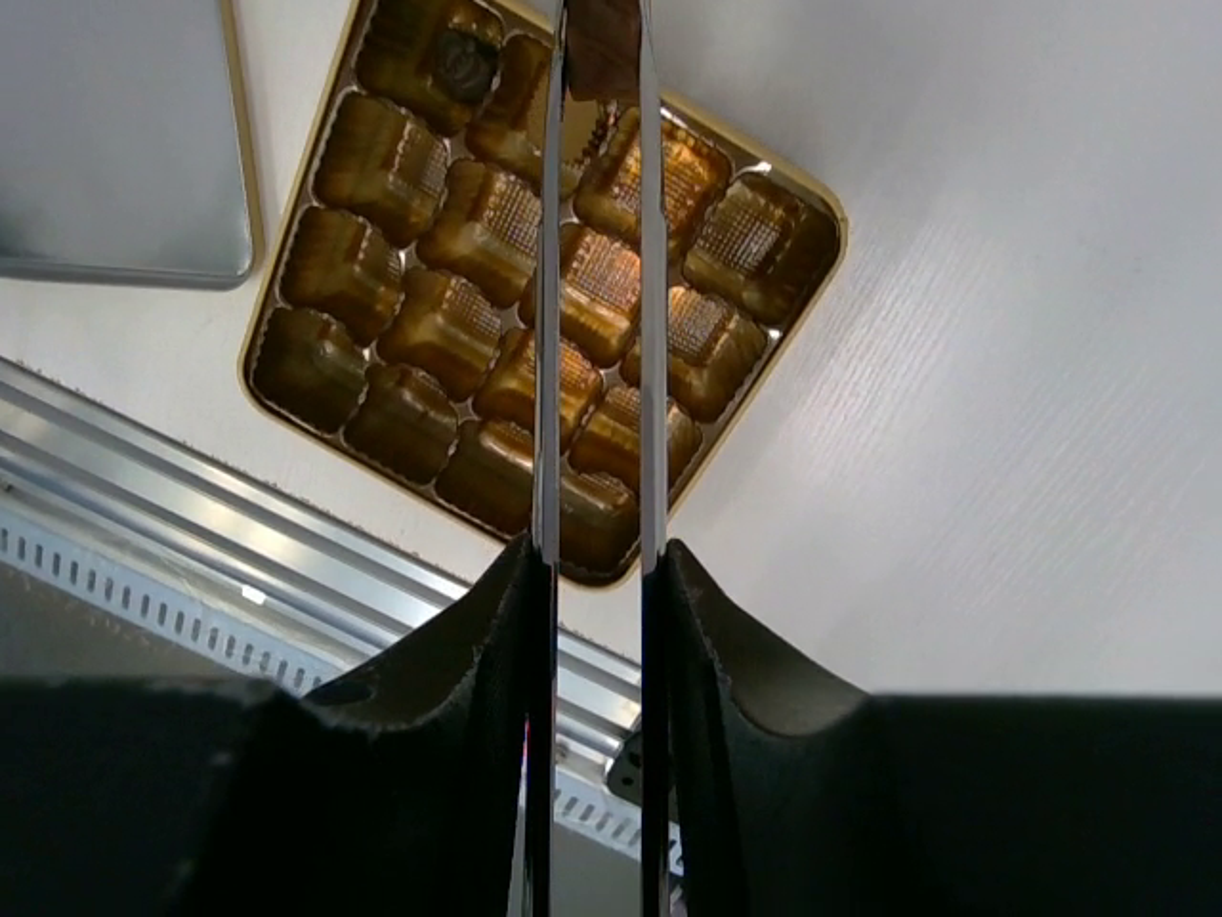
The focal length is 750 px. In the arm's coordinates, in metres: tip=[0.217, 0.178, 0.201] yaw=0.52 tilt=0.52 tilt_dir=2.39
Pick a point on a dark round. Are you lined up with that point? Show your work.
Dark round: pixel (461, 58)
Where the gripper would land: (675, 353)
Error right in the picture ≈ -0.081 m
Error up in the picture ≈ 0.108 m
Picture right, in the arm's axes = (cos(yaw), sin(yaw)) = (cos(0.52), sin(0.52)) = (0.868, 0.497)
Picture up, in the arm's axes = (-sin(yaw), cos(yaw)) = (-0.497, 0.868)
Move = error right · picture right + error up · picture up = -0.081 · (0.868, 0.497) + 0.108 · (-0.497, 0.868) = (-0.124, 0.053) m
Target = tip + move = (0.217, 0.178) + (-0.124, 0.053) = (0.093, 0.231) m
Distance to move = √((-0.124)² + 0.053²) = 0.135 m
Lined up (within 0.02 m)? 0.135 ≥ 0.02, so no
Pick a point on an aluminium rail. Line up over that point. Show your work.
Aluminium rail: pixel (289, 526)
Where the gripper would land: (675, 353)
Error right in the picture ≈ -0.203 m
Error up in the picture ≈ -0.107 m
Picture right, in the arm's axes = (cos(yaw), sin(yaw)) = (cos(0.52), sin(0.52)) = (0.868, 0.497)
Picture up, in the arm's axes = (-sin(yaw), cos(yaw)) = (-0.497, 0.868)
Move = error right · picture right + error up · picture up = -0.203 · (0.868, 0.497) + (-0.107) · (-0.497, 0.868) = (-0.123, -0.194) m
Target = tip + move = (0.217, 0.178) + (-0.123, -0.194) = (0.094, -0.016) m
Distance to move = √((-0.123)² + (-0.194)²) = 0.230 m
Already lined up (within 0.02 m)? 0.230 ≥ 0.02, so no
